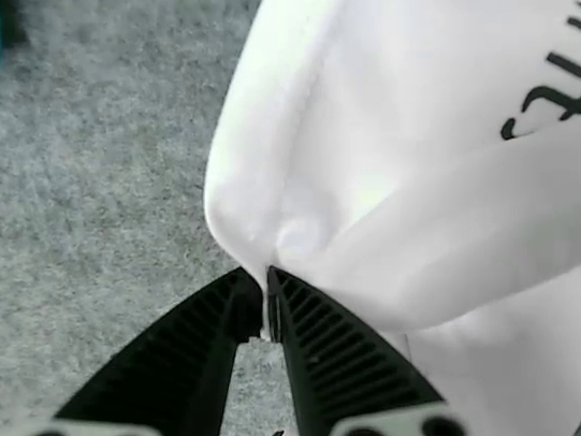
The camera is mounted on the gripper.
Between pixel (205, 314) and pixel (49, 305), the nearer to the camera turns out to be pixel (205, 314).
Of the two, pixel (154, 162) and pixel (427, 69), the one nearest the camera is pixel (427, 69).
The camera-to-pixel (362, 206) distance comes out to 5.5 inches.
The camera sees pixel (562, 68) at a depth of 4.9 inches.
